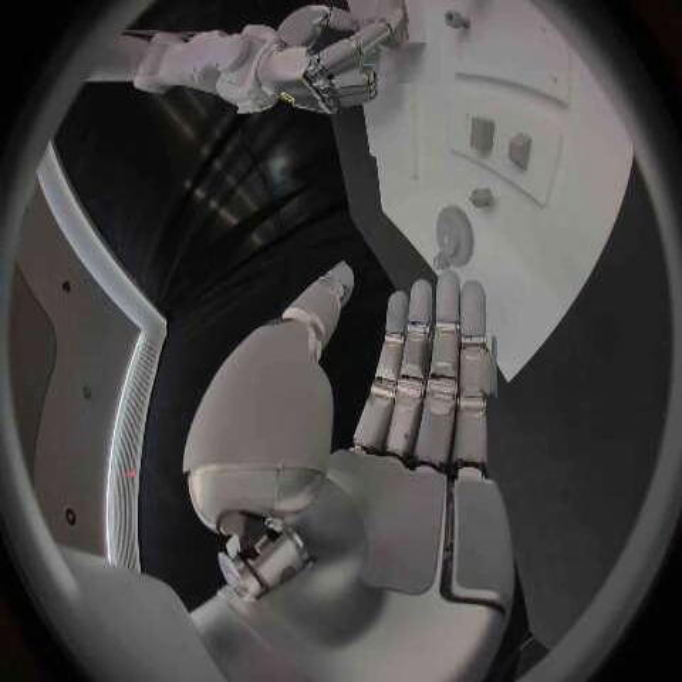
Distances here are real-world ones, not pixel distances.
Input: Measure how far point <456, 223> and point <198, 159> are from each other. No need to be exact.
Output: 134 centimetres
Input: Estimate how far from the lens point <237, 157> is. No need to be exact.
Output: 81 centimetres
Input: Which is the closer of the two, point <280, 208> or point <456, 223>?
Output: point <456, 223>
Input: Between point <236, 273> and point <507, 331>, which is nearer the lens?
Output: point <507, 331>
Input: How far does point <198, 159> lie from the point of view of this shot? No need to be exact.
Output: 74 centimetres
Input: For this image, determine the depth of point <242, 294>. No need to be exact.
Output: 112 centimetres
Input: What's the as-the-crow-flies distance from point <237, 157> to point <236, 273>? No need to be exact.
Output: 65 centimetres
